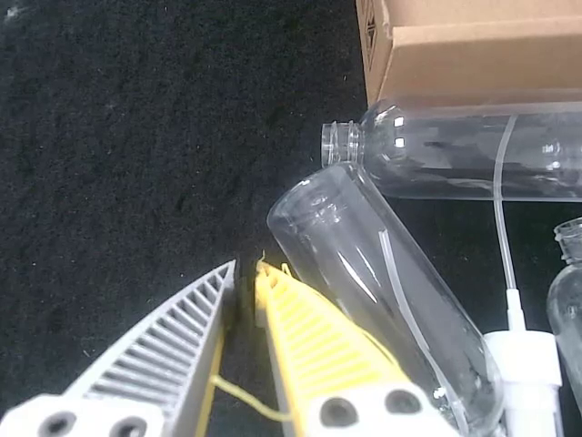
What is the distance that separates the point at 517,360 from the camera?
137mm

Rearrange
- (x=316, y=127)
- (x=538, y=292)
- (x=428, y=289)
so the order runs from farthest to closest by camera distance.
(x=316, y=127) > (x=538, y=292) > (x=428, y=289)

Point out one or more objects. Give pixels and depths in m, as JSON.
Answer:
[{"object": "cardboard box", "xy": [474, 45], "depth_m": 0.144}]

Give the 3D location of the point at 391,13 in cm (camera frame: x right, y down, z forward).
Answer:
(5.7, -10.2, 21.4)

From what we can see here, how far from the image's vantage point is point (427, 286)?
0.436 ft

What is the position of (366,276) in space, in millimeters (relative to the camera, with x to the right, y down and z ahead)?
(28, 21, 136)

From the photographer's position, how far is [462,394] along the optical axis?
126mm

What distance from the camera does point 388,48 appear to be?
0.484 feet

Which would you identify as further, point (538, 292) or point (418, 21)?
point (418, 21)

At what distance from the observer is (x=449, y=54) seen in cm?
14.8

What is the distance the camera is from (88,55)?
0.735 feet

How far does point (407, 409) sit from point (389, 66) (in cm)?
11.9

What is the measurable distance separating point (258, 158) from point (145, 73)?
0.08 meters

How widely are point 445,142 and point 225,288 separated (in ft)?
0.32

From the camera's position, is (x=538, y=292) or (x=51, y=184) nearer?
(x=538, y=292)

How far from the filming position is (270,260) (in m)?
0.17

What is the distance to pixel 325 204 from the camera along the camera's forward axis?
14.5 centimetres
